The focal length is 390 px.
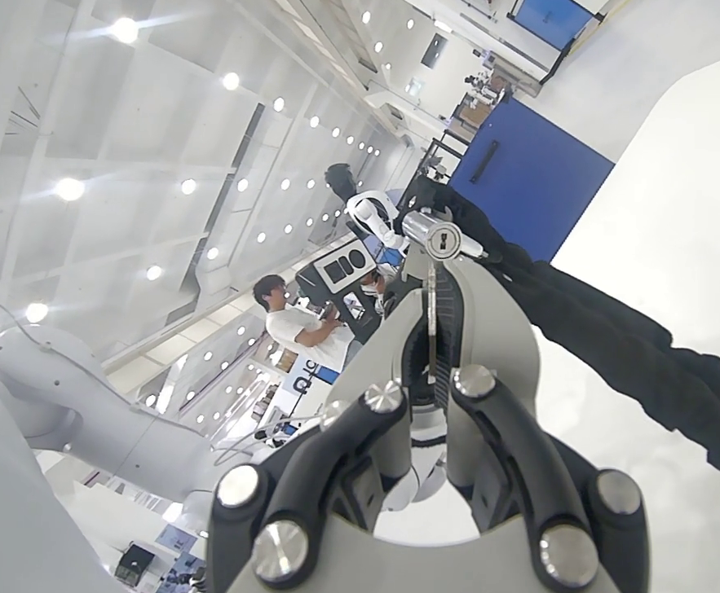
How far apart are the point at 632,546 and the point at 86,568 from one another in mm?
448

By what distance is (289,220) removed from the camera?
245.28 inches

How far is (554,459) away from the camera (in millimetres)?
68

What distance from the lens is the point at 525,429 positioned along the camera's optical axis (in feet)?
0.241

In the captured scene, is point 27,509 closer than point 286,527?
No

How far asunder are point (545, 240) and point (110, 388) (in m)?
1.090

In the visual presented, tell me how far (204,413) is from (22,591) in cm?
558.7

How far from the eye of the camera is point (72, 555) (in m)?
0.346

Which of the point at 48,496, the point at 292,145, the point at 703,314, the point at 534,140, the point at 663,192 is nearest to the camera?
the point at 703,314

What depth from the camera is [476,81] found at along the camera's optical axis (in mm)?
5330

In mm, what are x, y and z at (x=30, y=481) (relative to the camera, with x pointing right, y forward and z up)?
(-285, 354, -160)

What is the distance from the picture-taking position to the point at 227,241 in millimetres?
5796

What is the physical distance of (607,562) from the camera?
0.189ft

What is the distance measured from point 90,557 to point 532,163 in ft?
3.966

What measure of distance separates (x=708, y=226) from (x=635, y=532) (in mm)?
433

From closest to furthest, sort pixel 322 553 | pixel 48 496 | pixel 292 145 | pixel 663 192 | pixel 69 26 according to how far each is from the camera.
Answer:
1. pixel 322 553
2. pixel 48 496
3. pixel 663 192
4. pixel 69 26
5. pixel 292 145

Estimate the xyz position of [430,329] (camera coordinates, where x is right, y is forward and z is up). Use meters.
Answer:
(0.021, 0.110, -0.009)

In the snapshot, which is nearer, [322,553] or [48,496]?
[322,553]

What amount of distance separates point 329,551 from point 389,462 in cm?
2.7

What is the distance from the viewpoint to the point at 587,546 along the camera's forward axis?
55mm

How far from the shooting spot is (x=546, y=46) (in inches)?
180.05

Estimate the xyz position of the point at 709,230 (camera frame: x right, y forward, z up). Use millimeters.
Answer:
(350, 340, 67)

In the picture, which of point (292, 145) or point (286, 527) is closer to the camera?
point (286, 527)
